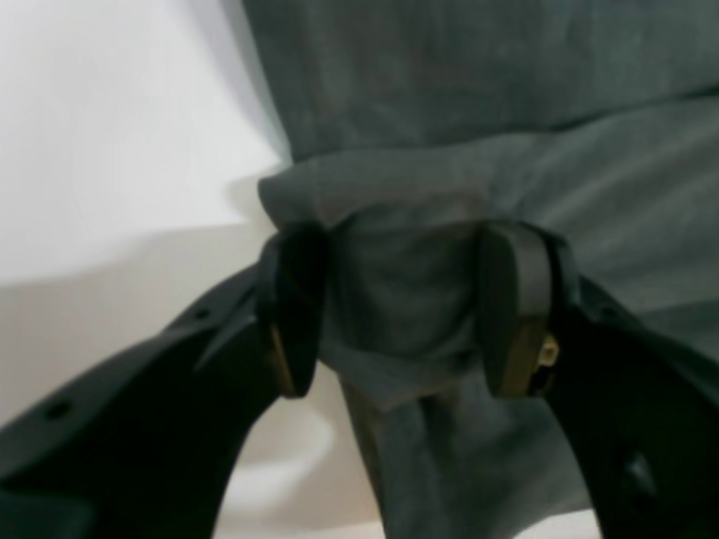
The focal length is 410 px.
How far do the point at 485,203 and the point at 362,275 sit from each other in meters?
0.040

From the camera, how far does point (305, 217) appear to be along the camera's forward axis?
0.114m

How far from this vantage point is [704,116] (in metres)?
0.110

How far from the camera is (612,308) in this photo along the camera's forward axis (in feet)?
0.240

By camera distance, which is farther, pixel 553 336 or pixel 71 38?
pixel 71 38

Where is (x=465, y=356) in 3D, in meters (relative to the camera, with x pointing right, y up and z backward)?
(0.033, -0.027, -0.125)

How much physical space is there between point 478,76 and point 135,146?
0.102 m

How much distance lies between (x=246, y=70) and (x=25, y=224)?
8.5cm

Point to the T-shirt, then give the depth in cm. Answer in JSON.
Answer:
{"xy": [598, 112], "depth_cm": 11.1}

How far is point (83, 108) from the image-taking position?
0.128m

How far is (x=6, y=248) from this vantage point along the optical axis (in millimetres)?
142

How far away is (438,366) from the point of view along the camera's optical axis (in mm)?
124

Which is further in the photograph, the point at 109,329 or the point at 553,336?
the point at 109,329

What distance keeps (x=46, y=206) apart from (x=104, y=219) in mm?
17

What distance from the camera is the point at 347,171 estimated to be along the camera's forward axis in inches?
4.31

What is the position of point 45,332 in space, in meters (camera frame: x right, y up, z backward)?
(-0.105, -0.021, -0.151)

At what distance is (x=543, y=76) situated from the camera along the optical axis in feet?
0.354

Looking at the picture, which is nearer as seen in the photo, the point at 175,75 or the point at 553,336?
the point at 553,336
